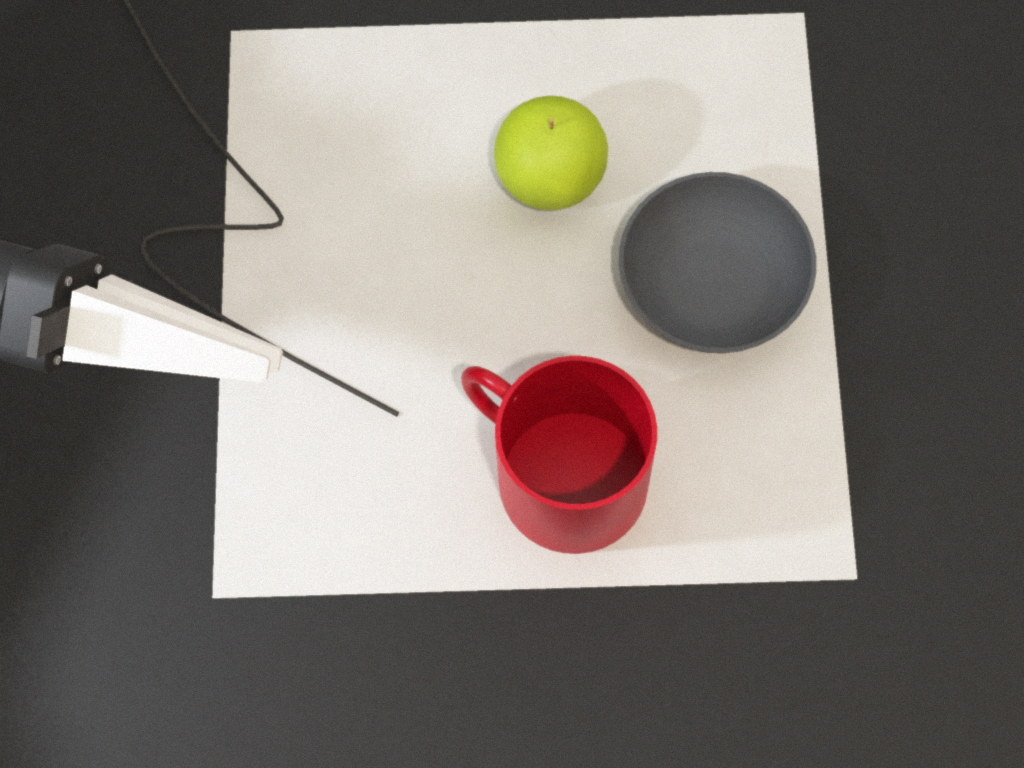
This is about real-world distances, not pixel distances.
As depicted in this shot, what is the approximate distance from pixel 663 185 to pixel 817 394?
0.160m

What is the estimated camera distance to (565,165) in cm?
109.5

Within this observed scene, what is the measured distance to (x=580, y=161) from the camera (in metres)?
1.098

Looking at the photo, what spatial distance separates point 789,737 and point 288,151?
48.6 centimetres

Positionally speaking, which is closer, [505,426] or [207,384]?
[505,426]

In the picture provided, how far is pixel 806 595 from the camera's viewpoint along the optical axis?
1061 millimetres

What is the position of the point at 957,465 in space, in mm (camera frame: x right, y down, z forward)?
(269, 49, 1087)

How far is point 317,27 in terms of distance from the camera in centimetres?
120.0

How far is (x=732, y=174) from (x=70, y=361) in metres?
0.438

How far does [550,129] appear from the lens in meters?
1.096

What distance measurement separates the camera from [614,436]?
1.093 m

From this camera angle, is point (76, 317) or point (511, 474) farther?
point (511, 474)

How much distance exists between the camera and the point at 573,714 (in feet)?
3.410

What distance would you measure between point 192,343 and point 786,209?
41.9 centimetres

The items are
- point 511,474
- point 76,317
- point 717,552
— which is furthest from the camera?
point 717,552

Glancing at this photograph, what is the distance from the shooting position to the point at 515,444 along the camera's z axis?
1.092 metres

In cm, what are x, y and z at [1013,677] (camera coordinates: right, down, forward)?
(29.0, 17.0, 104.2)
